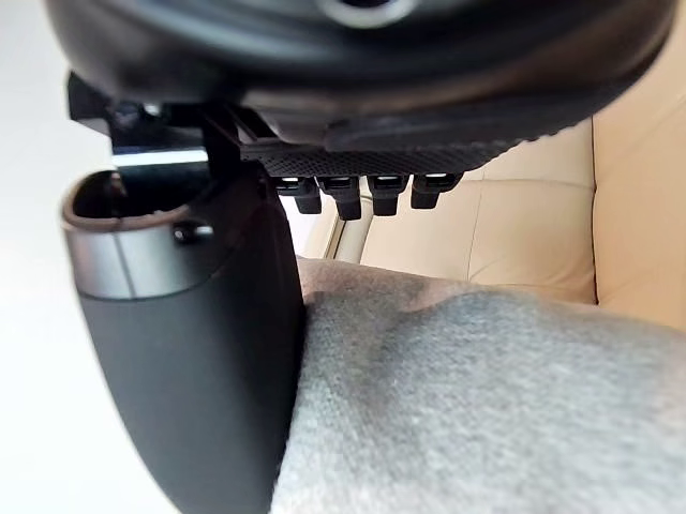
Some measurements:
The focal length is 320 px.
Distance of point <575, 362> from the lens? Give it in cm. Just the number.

6.9

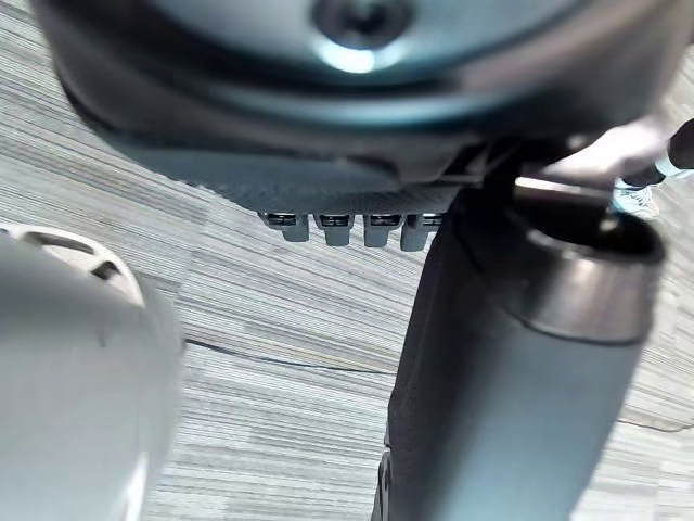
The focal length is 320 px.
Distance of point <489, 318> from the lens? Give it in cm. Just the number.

4.7

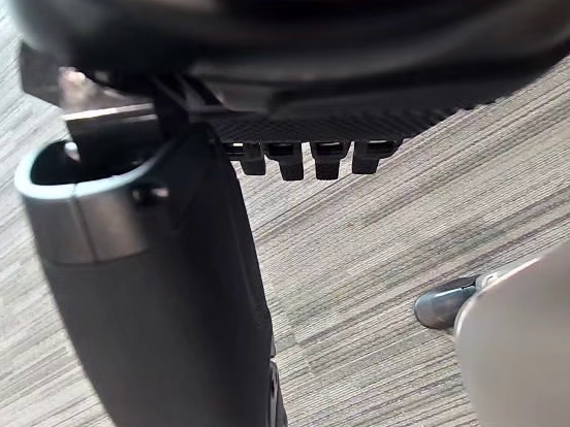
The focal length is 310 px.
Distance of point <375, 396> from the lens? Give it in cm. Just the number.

56.8

